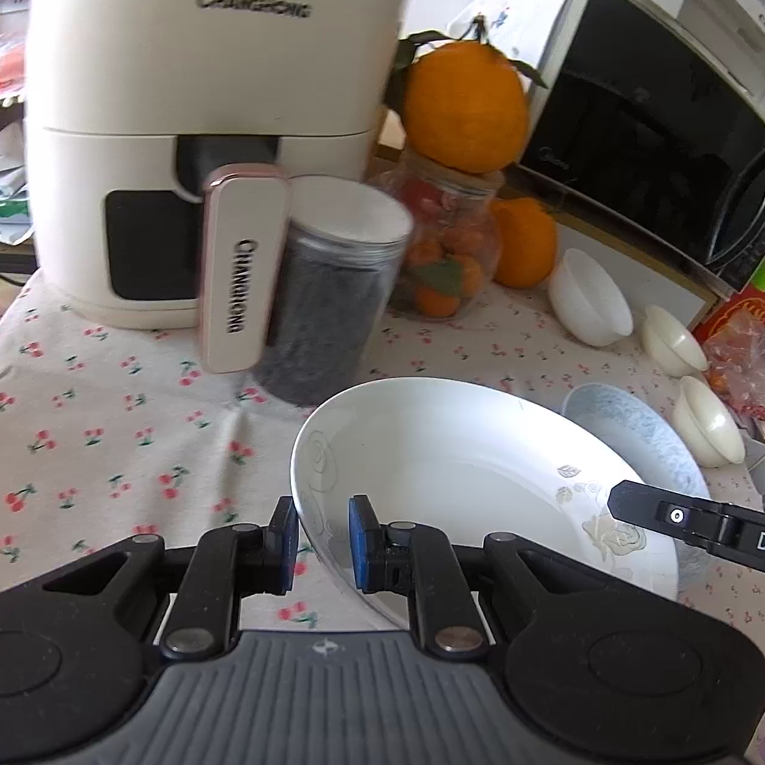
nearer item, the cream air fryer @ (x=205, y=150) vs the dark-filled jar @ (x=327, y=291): cream air fryer
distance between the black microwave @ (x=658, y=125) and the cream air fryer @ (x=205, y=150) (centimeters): 47.6
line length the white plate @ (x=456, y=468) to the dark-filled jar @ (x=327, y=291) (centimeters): 10.5
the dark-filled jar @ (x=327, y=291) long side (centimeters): 13.5
